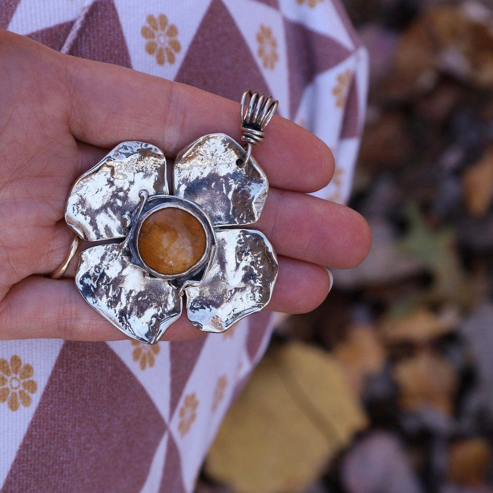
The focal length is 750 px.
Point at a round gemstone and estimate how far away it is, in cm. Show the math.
Position in the image: (171, 241)
Endpoints: (138, 250), (205, 231)
Size in the image = √((205 − 138)² + (250 − 231)²) = 70 px
Physical size ≈ 1.6 cm
Distance = focal length × physical size / size in the image = 750 × 1.6 / 70 = 17.1 cm
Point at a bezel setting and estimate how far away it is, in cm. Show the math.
Position in the image: (147, 213)
Endpoints: (141, 192), (203, 277)
Size in the image = √((203 − 141)² + (277 − 192)²) = 105 px
Physical size ≈ 2.5 cm
Distance = focal length × physical size / size in the image = 750 × 2.5 / 105 = 17.9 cm
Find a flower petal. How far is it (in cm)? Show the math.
Position in the image: (126, 294)
Endpoints: (80, 257), (168, 326)
Size in the image = √((168 − 80)² + (326 − 257)²) = 112 px
Physical size ≈ 2.7 cm
Distance = focal length × physical size / size in the image = 750 × 2.7 / 112 = 18.1 cm
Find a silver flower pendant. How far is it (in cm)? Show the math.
Position in the image: (177, 231)
Endpoints: (104, 316), (276, 101)
Size in the image = √((276 − 104)² + (316 − 101)²) = 275 px
Physical size ≈ 6.6 cm
Distance = focal length × physical size / size in the image = 750 × 6.6 / 275 = 18.0 cm
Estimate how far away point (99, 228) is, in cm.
17.9
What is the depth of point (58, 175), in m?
0.179
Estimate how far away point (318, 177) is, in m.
0.188
